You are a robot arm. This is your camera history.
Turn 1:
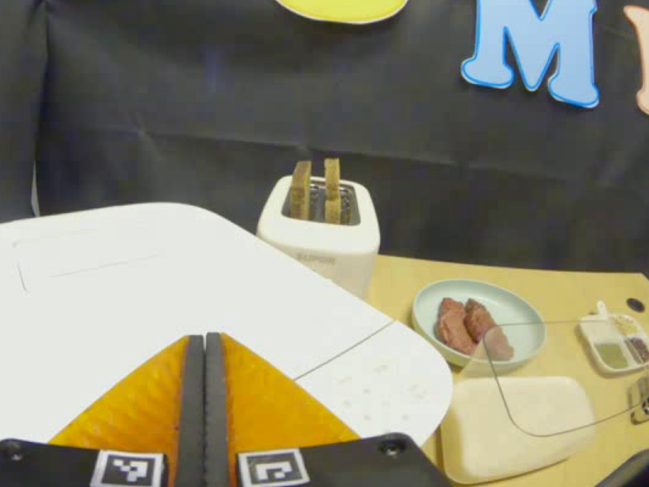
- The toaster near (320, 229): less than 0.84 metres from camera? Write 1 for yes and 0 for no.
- 1
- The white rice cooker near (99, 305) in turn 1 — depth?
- 0.198 metres
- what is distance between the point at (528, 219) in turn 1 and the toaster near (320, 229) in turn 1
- 0.655 metres
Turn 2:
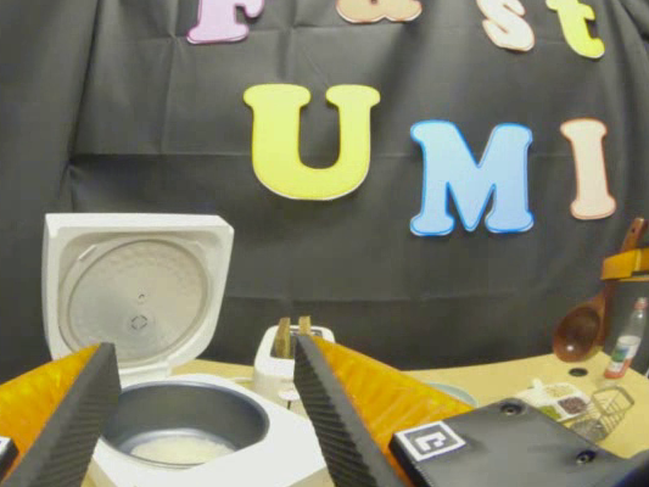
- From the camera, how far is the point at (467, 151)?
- 0.998 metres
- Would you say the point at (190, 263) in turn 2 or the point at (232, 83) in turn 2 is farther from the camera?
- The point at (232, 83) in turn 2
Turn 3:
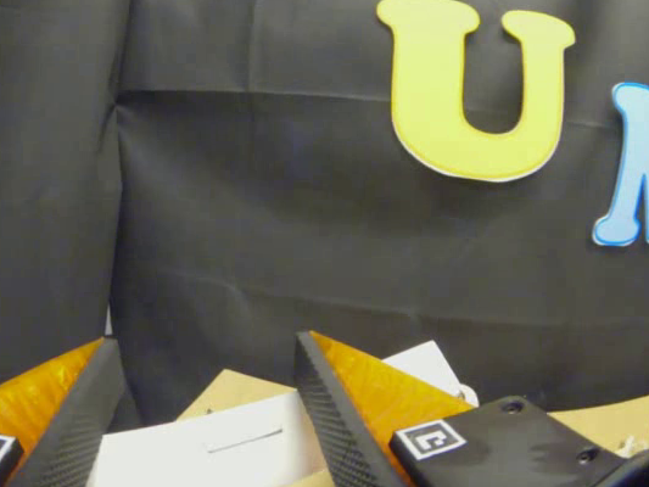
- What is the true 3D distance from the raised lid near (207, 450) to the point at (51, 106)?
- 0.708 metres
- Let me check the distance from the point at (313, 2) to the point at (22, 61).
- 0.551 metres
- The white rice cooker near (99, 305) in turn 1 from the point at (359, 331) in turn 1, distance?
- 0.148 metres
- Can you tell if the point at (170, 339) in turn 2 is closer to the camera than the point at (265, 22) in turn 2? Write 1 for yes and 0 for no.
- 1
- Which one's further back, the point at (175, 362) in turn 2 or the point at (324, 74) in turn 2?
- The point at (324, 74) in turn 2
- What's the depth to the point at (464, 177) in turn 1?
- 0.787 metres
